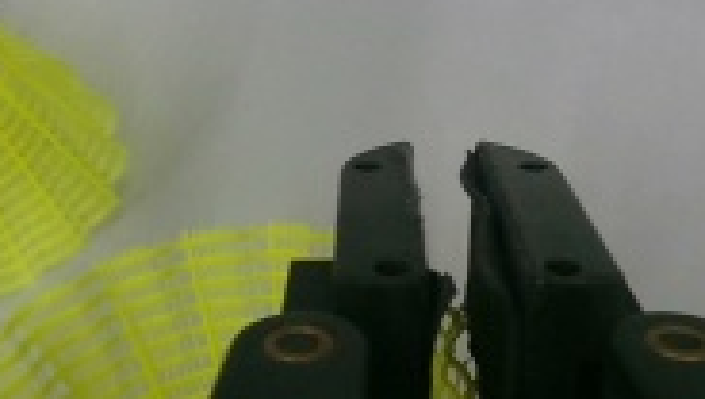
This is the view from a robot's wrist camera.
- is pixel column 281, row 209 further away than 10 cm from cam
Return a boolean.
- true
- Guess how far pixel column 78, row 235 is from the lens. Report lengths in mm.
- 168 mm
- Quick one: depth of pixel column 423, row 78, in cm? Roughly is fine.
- 16 cm
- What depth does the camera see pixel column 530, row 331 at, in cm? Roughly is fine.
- 8 cm
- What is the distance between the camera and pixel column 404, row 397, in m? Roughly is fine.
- 0.08 m
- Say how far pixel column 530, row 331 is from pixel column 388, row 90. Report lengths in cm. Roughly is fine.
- 9 cm
